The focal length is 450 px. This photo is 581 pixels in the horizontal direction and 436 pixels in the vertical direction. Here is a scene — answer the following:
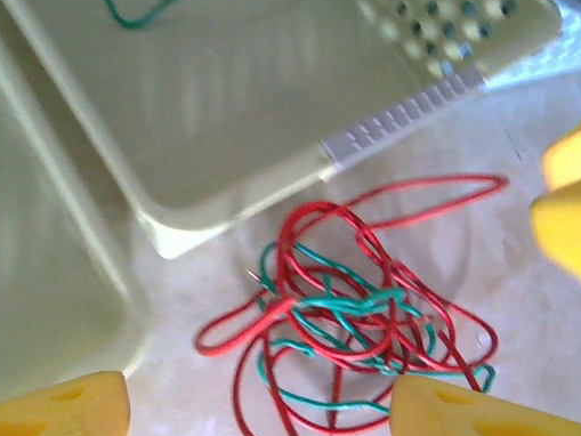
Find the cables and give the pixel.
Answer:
[355, 321]

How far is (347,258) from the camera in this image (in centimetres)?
23.5

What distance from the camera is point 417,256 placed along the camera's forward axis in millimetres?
247

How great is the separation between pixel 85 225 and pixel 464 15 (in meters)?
0.220

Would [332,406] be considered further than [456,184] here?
No

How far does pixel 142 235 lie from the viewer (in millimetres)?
210

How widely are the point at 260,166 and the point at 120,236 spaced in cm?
7.9

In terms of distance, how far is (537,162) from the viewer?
0.960 ft

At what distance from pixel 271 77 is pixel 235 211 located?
141 millimetres

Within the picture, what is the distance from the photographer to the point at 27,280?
7.32 inches

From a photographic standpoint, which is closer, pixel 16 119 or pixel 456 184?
pixel 16 119

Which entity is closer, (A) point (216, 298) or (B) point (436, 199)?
(A) point (216, 298)

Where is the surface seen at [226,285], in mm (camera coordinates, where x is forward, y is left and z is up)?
(213, 31, -33)

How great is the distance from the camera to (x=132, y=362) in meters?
0.117

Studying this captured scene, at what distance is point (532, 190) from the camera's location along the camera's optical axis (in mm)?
285

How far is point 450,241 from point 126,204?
175 millimetres

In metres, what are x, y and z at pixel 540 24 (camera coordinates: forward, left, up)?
(0.210, -0.111, 0.086)

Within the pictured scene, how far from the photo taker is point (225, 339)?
20.5cm
